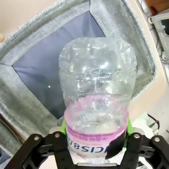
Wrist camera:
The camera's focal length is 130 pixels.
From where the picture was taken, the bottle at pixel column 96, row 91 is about 3.4 inches away.
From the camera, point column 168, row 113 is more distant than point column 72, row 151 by 66.8 inches.
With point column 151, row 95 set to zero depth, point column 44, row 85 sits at -4.3 inches.
